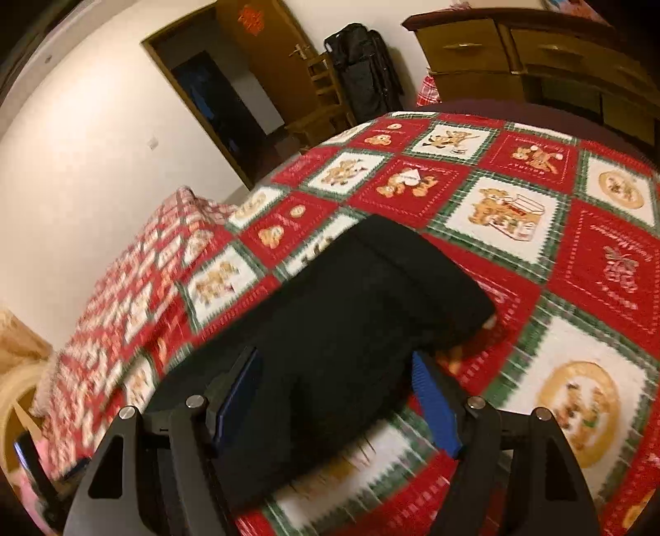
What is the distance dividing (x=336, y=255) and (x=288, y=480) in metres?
0.145

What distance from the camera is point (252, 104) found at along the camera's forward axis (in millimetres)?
3143

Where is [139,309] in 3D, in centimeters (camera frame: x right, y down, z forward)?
(-36.6, 4.9, 37.8)

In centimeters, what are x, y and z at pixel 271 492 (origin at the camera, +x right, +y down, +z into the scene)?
(-3.2, 11.0, 9.8)

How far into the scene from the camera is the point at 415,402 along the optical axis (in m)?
0.107

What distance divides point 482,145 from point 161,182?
2.431 metres

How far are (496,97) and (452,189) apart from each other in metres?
0.690

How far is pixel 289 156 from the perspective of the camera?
2.538 metres

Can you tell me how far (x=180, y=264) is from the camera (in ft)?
1.220

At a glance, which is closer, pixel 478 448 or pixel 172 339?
pixel 478 448

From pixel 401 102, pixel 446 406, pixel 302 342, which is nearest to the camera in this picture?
pixel 446 406

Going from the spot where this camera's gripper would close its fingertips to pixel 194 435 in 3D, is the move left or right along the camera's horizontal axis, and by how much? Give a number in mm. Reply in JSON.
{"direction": "left", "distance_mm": 41}

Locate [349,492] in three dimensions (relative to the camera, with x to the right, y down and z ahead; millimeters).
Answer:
(8, 97, 89)

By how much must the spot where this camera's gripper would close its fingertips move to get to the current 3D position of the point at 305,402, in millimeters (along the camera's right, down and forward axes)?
(-15, 25, -9)

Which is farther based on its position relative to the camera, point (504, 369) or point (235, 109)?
point (235, 109)

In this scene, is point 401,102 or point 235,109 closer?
point 401,102

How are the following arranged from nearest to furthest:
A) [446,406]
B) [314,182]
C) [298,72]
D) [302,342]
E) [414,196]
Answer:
1. [446,406]
2. [302,342]
3. [414,196]
4. [314,182]
5. [298,72]

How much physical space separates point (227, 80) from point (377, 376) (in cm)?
440.2

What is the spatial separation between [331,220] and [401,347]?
0.151m

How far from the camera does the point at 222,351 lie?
0.545 feet

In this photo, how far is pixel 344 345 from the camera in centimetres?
13.1

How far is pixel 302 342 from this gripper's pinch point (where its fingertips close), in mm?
23

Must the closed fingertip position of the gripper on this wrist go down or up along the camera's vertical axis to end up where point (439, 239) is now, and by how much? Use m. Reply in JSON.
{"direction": "up", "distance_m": 0.067}

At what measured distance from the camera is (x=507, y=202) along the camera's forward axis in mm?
151

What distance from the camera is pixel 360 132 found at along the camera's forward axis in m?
0.335

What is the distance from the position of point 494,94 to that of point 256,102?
3936mm

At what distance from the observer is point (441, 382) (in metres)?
0.083
